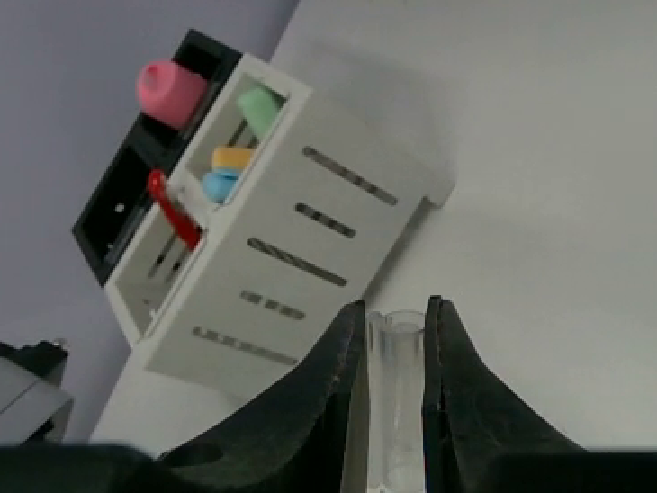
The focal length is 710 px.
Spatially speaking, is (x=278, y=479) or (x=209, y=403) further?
(x=209, y=403)

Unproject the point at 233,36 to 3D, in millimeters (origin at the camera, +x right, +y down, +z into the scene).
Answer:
(-96, -215, 744)

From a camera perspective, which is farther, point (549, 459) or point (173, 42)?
point (173, 42)

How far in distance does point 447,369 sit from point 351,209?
0.343 meters

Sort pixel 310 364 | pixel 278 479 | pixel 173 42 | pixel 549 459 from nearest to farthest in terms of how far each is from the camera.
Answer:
pixel 549 459 < pixel 278 479 < pixel 310 364 < pixel 173 42

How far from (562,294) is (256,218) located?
177mm

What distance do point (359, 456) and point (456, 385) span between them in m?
0.022

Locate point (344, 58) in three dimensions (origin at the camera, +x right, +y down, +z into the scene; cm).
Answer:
(1.6, -17.0, 64.4)

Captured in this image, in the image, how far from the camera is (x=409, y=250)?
0.484 meters

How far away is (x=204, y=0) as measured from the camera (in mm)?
720

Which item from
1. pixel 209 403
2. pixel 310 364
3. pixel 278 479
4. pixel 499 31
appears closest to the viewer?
pixel 278 479

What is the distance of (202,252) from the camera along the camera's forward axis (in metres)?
0.419

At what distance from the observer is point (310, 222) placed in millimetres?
434

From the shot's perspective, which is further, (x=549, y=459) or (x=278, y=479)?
(x=278, y=479)

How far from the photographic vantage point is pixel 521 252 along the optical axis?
410mm

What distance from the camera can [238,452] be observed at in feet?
0.255

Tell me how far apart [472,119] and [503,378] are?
0.189m

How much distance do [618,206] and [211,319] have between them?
0.790ft

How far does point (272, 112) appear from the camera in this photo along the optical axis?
0.468 metres

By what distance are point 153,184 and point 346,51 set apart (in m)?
0.265

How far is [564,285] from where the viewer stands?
14.91 inches

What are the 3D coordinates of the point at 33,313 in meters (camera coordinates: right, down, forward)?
(-0.269, 0.062, 0.697)

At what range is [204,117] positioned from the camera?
49.9 centimetres
